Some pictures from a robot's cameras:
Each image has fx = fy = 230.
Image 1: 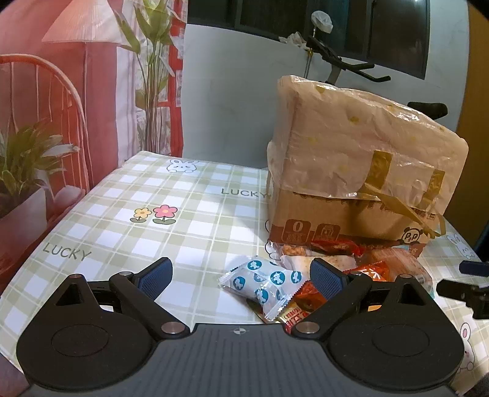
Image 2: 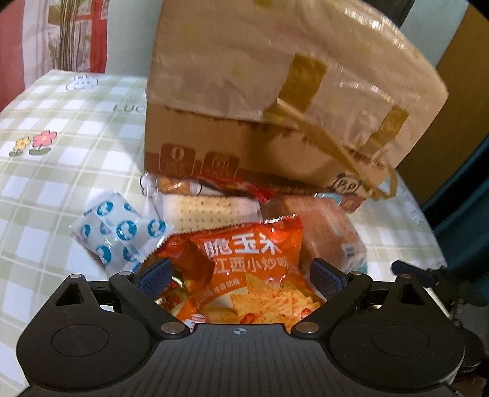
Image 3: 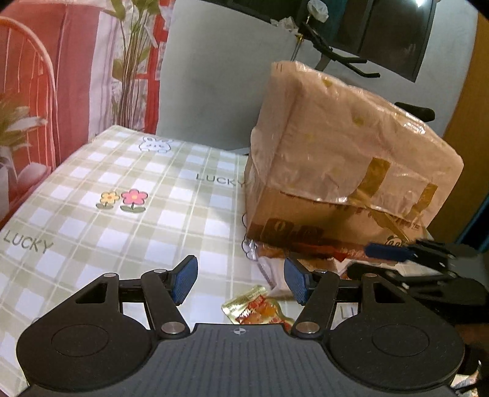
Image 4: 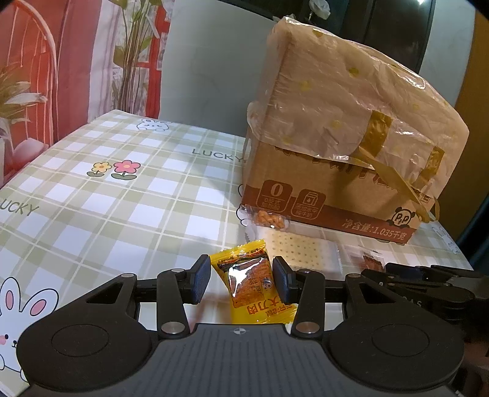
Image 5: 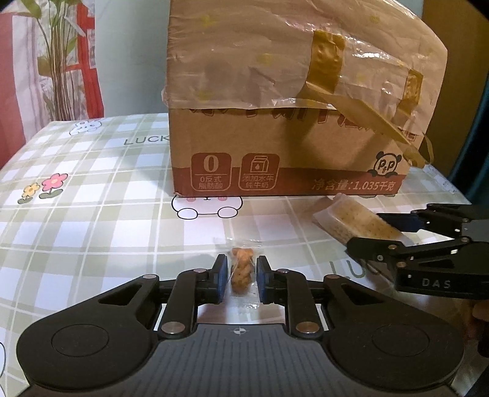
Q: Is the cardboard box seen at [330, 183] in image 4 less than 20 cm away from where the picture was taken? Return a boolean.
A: False
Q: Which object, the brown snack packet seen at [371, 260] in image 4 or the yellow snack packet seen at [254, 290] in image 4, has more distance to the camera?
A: My answer is the brown snack packet.
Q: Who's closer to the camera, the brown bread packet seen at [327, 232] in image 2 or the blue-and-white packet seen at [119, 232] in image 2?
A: Going with the blue-and-white packet.
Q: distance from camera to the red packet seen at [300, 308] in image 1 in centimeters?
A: About 23 cm.
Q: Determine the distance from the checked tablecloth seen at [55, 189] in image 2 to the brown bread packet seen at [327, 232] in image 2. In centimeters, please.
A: My estimate is 29 cm.
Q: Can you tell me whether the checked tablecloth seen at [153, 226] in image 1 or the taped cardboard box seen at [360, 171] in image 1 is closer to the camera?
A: The taped cardboard box is the nearer one.
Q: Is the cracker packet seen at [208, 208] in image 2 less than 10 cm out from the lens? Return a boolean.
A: False
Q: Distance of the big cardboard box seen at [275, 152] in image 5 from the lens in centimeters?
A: About 20 cm from the camera.
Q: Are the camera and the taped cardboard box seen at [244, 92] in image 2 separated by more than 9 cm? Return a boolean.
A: True
